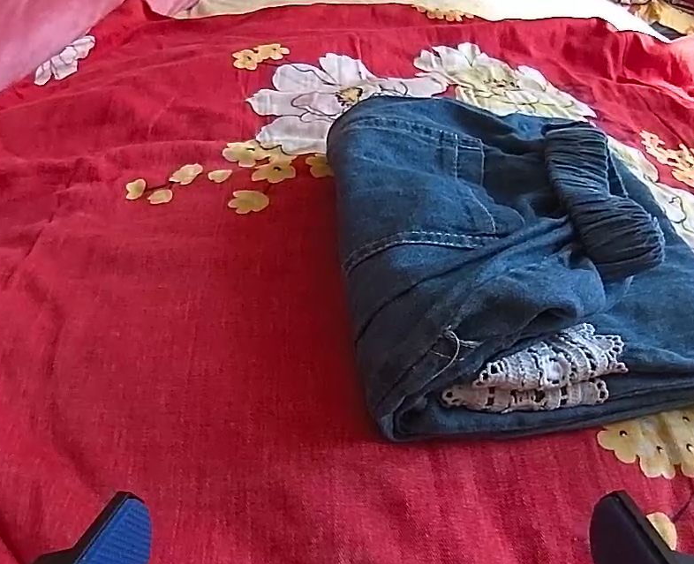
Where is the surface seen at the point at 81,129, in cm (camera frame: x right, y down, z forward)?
(-19.2, -11.6, 35.2)

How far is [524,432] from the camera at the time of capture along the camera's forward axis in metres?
0.191

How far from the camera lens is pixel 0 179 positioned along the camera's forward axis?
1.034 ft

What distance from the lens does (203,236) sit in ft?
0.902

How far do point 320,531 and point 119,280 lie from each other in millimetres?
158

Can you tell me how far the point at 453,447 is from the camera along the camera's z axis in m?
0.188

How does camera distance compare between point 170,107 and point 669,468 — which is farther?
point 170,107

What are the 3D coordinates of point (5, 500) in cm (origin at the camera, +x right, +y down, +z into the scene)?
(-12.6, 7.4, 15.8)

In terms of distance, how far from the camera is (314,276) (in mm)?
252

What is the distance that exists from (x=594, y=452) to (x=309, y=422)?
11.1 cm

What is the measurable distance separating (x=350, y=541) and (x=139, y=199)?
0.234 metres

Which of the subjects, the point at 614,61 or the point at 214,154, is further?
the point at 614,61

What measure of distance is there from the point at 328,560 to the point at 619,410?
129 millimetres

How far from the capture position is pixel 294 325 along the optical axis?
9.00 inches

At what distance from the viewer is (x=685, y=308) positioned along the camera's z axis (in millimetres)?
219

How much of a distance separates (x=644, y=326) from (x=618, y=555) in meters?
0.155

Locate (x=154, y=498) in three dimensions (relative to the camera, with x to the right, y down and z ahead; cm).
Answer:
(-6.7, 7.2, 16.7)

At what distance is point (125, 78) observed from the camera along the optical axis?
0.377 meters

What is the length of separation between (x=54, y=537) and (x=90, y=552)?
0.320 ft

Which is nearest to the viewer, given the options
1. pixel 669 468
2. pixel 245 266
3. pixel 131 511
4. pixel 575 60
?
pixel 131 511

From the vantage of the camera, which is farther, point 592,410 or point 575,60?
point 575,60

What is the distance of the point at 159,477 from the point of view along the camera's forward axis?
173 mm

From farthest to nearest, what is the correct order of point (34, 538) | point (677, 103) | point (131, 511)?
1. point (677, 103)
2. point (34, 538)
3. point (131, 511)
